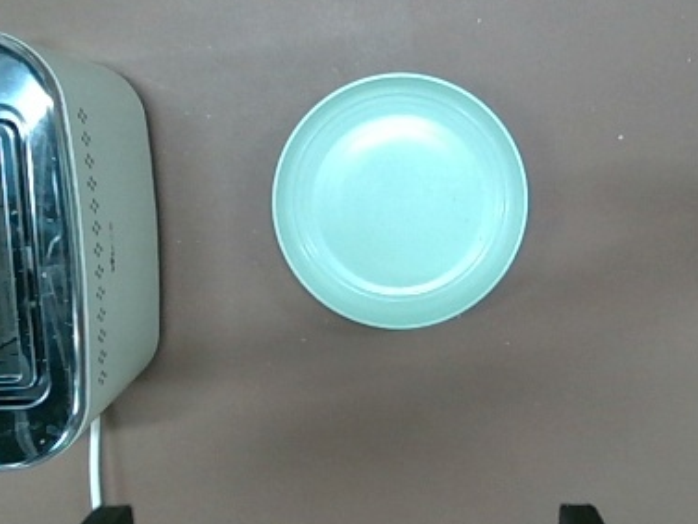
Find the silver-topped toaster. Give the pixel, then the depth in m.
(74, 241), 0.401 meters
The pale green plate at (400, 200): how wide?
approx. 0.200 meters
